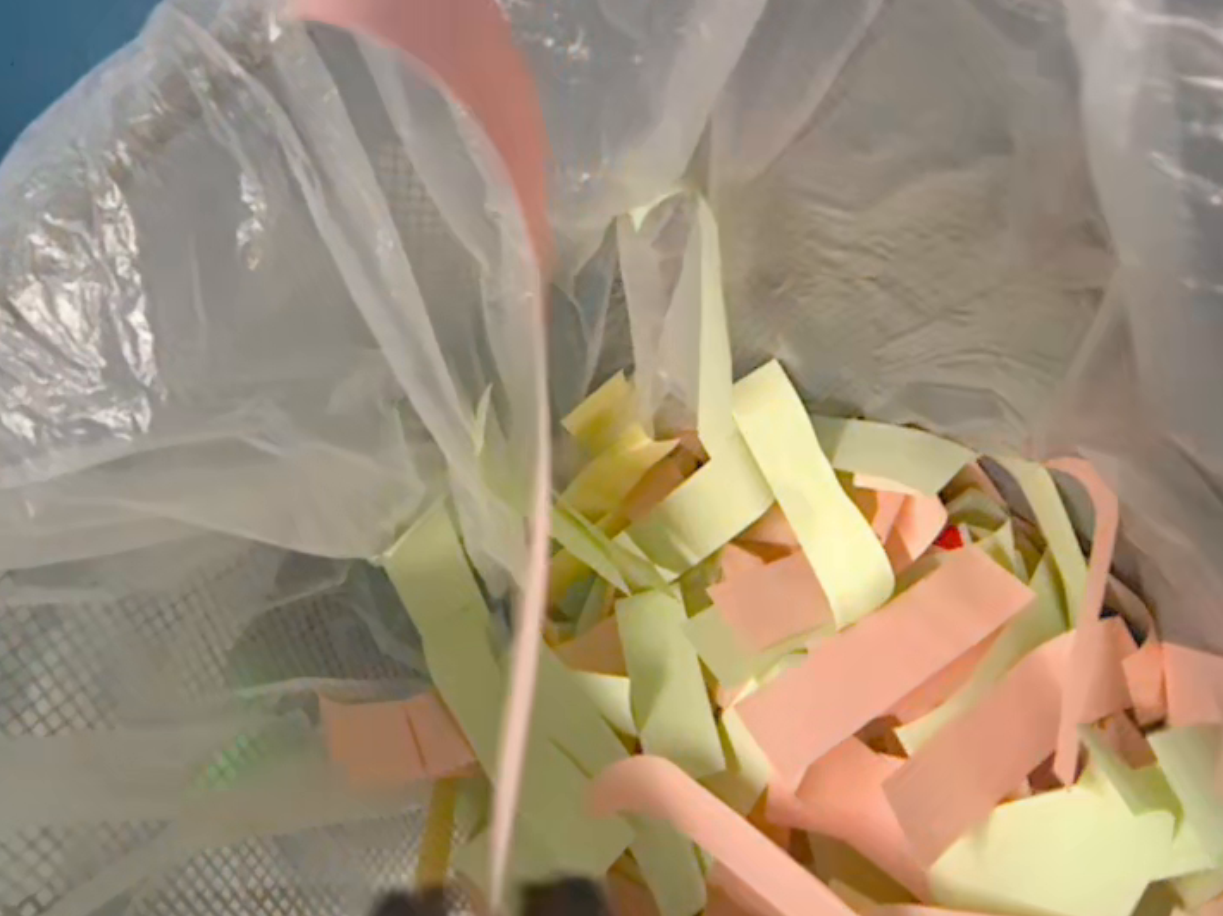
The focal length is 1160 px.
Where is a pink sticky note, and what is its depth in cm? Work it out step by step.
Position in the image: (887, 655)
Opposite edges: (761, 748), (1003, 569)
Size in the image = √((1003 − 761)² + (748 − 569)²) = 301 px
Actual size ≈ 7.2 cm
Depth = focal length × actual size ÷ size in the image = 1160 × 7.2 ÷ 301 = 27.7 cm
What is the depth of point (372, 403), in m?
0.247
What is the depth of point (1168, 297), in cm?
14.4
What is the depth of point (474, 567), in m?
0.300
